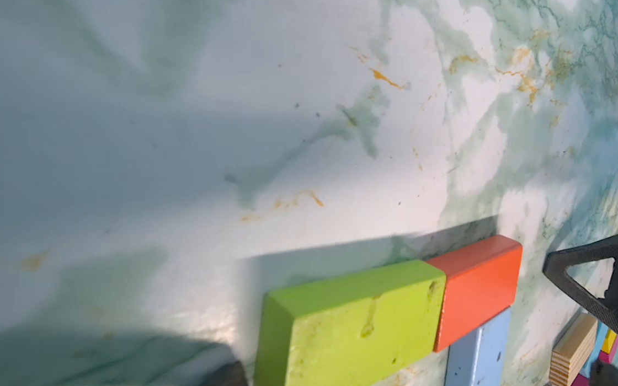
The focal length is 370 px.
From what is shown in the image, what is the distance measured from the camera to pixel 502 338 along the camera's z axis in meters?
0.17

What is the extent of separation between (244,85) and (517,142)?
5.35 inches

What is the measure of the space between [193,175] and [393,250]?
7.1 cm

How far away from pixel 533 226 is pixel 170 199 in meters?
0.19

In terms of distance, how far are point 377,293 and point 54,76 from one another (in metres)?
0.08

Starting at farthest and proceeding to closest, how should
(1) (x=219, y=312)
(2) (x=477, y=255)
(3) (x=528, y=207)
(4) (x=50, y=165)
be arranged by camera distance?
1. (3) (x=528, y=207)
2. (2) (x=477, y=255)
3. (1) (x=219, y=312)
4. (4) (x=50, y=165)

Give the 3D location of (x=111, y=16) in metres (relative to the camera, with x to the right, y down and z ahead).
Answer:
(-0.033, -0.030, 0.076)

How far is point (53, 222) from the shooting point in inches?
3.15

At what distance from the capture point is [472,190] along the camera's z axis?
0.15m

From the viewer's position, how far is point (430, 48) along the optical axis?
0.386 feet

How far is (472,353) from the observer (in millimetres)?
154

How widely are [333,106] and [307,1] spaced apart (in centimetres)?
2.5

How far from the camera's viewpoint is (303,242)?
109 mm

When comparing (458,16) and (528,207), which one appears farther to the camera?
(528,207)

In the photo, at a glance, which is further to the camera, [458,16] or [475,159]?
[475,159]

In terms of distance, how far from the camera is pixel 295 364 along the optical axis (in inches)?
3.84

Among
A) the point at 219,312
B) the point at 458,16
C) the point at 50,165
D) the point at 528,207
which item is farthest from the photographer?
the point at 528,207

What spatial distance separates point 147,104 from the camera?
8.2 cm

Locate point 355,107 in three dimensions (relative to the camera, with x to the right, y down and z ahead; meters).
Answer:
(0.014, -0.023, 0.107)

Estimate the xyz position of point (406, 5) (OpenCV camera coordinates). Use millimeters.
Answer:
(30, -54, 109)

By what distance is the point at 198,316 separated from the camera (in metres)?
0.10

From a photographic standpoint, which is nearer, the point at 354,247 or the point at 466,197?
the point at 354,247

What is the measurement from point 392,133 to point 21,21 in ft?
0.28
